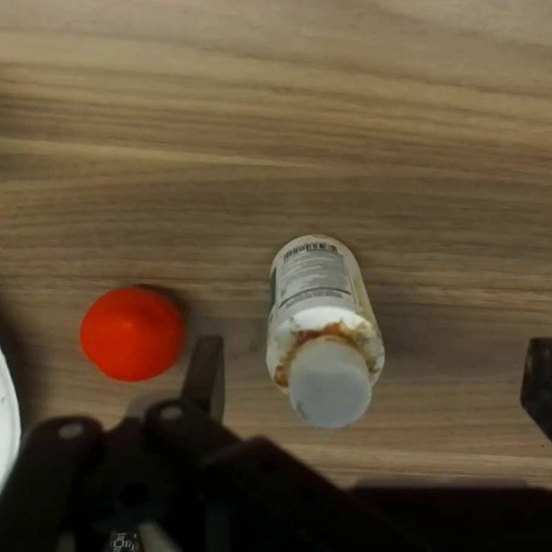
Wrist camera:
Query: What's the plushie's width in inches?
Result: 1.8
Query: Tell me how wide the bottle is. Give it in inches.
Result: 1.6
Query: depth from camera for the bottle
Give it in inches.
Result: 8.1
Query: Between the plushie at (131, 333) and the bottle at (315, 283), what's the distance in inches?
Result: 3.2
